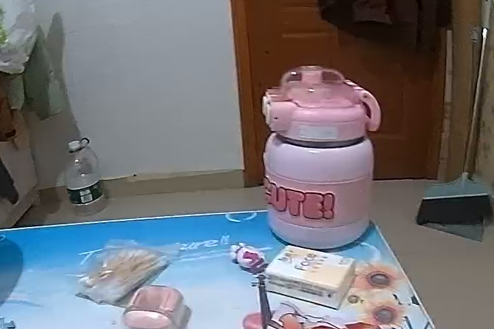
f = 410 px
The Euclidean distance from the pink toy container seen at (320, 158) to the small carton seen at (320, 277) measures 99 millimetres.
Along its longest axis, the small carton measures 64 millimetres.
